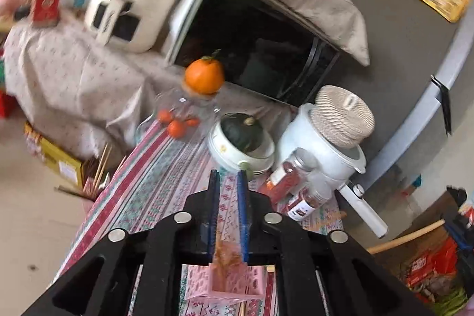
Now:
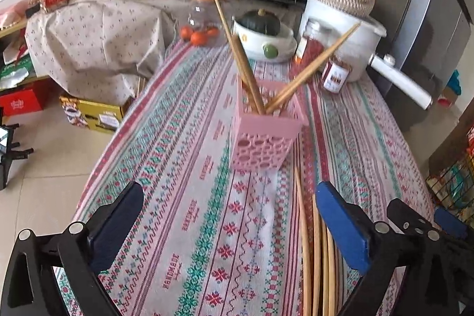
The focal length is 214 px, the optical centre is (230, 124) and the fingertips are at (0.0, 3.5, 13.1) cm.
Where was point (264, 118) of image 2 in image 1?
[223, 293]
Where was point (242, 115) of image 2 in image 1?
[207, 290]
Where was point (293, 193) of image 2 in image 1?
out of view
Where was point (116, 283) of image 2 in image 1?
out of view
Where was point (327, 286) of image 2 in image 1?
out of view
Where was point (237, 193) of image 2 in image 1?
out of view
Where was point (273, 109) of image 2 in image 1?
[233, 274]
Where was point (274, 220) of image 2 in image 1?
out of view
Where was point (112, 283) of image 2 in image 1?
out of view
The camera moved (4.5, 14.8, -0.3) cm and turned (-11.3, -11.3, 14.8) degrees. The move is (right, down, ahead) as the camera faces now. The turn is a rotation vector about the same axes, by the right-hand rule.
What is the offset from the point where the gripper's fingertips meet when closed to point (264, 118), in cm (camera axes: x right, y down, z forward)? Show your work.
In image 1: (223, 293)
Lens distortion: too large to triangulate
Depth by eye ≈ 21.3 cm
Right of the camera = (x - centre x) * depth / focal length = (264 - 230) * 21.3 / 214 = 3.4 cm
Down from the camera = (y - centre y) * depth / focal length = (118 - 124) * 21.3 / 214 = -0.6 cm
From the fingertips = (right, down, depth) - fingertips = (3.4, -0.6, 21.3) - (0.0, 3.5, 13.1) = (3.4, -4.1, 8.2) cm
Between the fingers? no
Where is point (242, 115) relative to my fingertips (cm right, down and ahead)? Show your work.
In image 1: (207, 290)
Lens distortion: too large to triangulate
Depth by eye ≈ 21.1 cm
Right of the camera = (x - centre x) * depth / focal length = (242 - 230) * 21.1 / 214 = 1.2 cm
Down from the camera = (y - centre y) * depth / focal length = (115 - 124) * 21.1 / 214 = -0.9 cm
From the fingertips = (right, down, depth) - fingertips = (1.2, -0.9, 21.1) - (0.0, 3.5, 13.1) = (1.2, -4.4, 8.0) cm
Between the fingers? no
